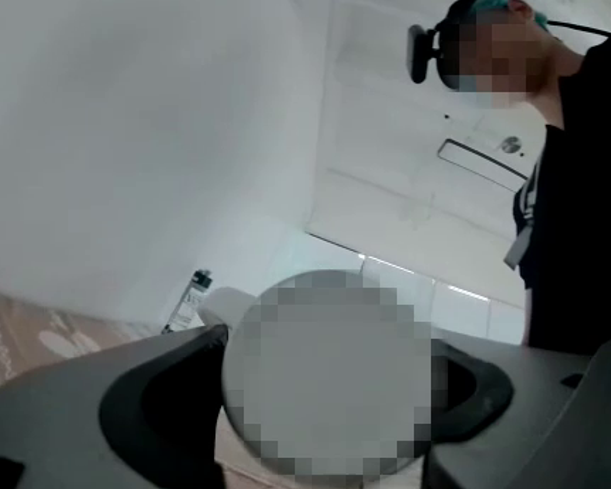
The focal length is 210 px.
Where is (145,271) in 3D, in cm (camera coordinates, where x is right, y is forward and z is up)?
(-46.4, 54.7, -8.7)

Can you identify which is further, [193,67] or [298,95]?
[298,95]

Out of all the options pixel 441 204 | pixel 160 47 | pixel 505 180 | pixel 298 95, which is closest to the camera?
pixel 160 47

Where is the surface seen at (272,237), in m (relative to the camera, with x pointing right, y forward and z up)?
(-0.264, 1.718, 0.055)

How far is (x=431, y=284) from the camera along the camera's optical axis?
2.840 m

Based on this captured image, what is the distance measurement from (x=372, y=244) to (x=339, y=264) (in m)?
0.528

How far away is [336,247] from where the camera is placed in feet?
9.654

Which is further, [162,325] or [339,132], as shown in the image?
[339,132]

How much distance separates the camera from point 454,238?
280.4 centimetres

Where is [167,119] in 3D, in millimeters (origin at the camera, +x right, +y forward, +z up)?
(-337, 414, 291)

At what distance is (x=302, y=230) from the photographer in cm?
276.4

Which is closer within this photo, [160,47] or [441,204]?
[160,47]

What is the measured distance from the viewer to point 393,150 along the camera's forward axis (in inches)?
88.52

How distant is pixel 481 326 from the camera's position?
8.729 ft

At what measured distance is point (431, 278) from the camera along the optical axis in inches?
112.09

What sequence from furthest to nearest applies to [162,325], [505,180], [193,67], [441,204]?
[441,204]
[505,180]
[162,325]
[193,67]

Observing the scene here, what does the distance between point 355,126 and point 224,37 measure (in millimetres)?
2091

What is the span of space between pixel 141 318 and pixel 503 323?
4.394 m

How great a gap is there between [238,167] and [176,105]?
0.428 metres

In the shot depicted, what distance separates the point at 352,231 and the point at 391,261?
2.282 ft

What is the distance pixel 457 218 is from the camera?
2.834 meters

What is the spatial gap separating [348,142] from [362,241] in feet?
4.352

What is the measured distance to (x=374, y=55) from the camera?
138.7 cm
